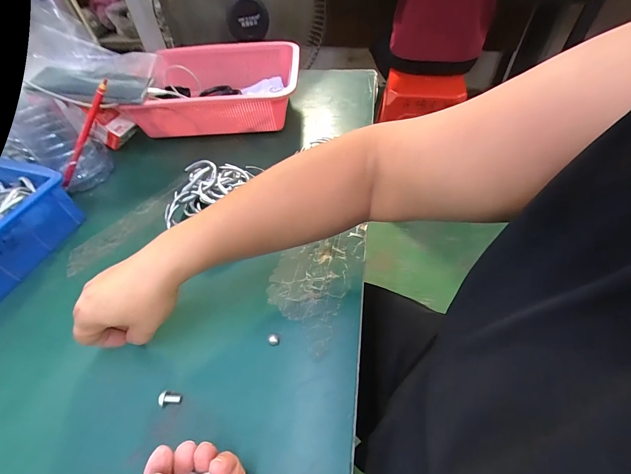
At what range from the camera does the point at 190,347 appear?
0.303 metres

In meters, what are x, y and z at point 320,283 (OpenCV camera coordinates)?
(0.006, 0.051, 0.346)

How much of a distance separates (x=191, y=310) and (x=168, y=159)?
307 millimetres

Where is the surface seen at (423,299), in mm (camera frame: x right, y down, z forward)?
(371, 214, 1084)

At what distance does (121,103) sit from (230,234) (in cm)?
34.1

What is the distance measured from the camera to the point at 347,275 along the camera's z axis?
13.95 inches

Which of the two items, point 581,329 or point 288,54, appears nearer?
point 581,329

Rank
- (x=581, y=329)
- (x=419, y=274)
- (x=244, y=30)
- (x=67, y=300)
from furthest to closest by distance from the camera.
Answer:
(x=419, y=274) → (x=244, y=30) → (x=67, y=300) → (x=581, y=329)

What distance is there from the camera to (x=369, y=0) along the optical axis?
3.679ft

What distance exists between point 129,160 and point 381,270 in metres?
0.904

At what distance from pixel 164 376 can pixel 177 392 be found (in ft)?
0.070

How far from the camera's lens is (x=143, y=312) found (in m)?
0.261

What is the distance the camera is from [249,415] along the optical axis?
26.9 cm

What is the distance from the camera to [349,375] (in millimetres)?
284

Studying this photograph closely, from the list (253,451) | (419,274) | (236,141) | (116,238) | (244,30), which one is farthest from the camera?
(419,274)

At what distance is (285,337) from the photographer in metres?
0.312

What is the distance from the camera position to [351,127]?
57.5 centimetres

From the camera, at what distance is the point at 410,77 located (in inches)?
43.85

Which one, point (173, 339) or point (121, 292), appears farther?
point (173, 339)

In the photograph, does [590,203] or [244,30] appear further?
[244,30]

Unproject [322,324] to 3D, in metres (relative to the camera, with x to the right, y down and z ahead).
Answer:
(0.007, 0.088, 0.317)

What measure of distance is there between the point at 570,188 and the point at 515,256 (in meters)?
0.045

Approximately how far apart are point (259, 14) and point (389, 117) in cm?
64.0
